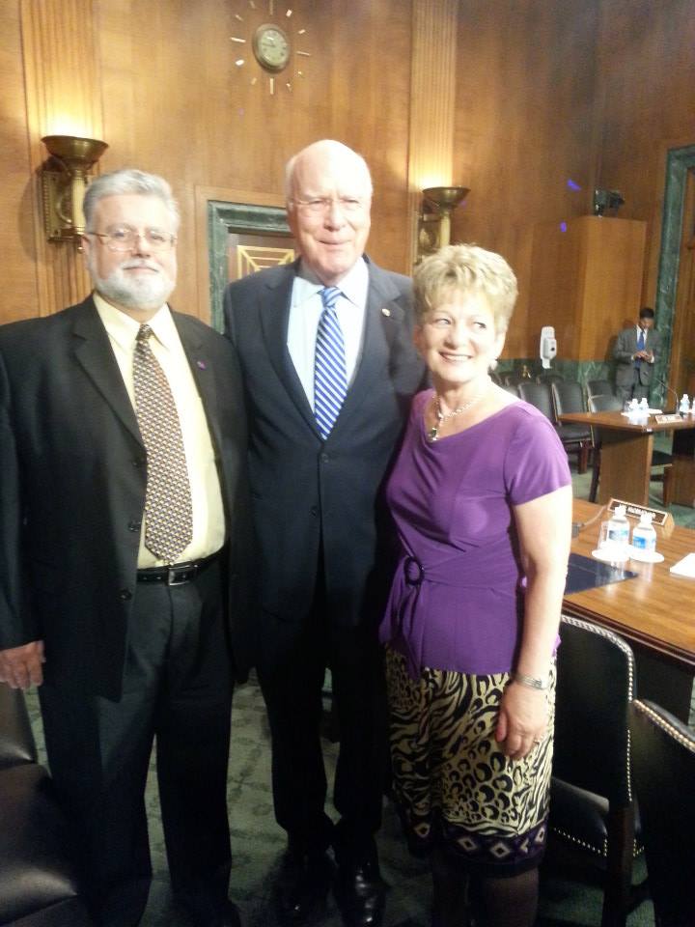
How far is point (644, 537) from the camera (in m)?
2.29
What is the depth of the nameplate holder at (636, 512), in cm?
255.9
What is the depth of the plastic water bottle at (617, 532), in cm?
228.7
